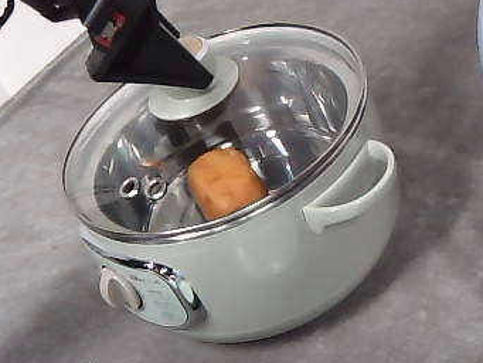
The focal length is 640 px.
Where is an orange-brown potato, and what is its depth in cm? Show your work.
Pixel: (223, 182)
Opposite edges: (192, 196), (249, 167)
Size in the image = √((249 - 192)² + (196 - 167)²) = 64 px
True size ≈ 5.1 cm
Distance from the camera = focal length · true size / size in the image = 640 · 5.1 / 64 = 51.0 cm
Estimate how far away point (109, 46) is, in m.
0.416
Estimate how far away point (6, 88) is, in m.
1.583
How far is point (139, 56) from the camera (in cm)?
42.8
